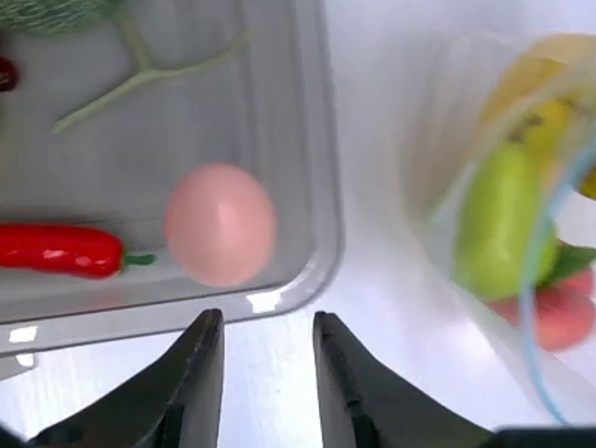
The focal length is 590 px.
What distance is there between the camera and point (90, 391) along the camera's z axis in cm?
37.3

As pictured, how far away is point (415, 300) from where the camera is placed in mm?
426

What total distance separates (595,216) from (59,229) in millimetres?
394

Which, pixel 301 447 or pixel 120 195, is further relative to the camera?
pixel 301 447

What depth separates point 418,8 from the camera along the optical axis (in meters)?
0.42

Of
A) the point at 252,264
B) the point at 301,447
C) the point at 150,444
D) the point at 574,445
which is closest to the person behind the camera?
the point at 574,445

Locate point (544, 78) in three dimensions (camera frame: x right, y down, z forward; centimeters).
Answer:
(13.1, -7.7, 31.6)

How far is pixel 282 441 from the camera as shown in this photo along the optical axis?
1.326ft

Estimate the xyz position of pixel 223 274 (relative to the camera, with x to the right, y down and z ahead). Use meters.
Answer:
(-0.043, 0.029, 0.333)

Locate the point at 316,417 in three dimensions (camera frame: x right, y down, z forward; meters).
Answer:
(0.013, 0.138, 0.410)

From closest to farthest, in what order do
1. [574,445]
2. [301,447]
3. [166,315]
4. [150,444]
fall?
[574,445], [150,444], [166,315], [301,447]

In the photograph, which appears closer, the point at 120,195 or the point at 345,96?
the point at 120,195

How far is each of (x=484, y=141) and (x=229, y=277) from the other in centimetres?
16.0

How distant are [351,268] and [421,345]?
0.261 ft

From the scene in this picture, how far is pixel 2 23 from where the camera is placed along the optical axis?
29.4cm

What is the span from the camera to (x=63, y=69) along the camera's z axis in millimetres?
366

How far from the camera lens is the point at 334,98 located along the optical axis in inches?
16.14

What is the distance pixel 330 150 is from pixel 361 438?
0.830 ft

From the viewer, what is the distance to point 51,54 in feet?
1.20

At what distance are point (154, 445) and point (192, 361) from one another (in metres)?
0.04

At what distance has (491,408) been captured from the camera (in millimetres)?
443

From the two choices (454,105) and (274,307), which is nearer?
(274,307)

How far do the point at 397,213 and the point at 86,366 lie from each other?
0.779 ft
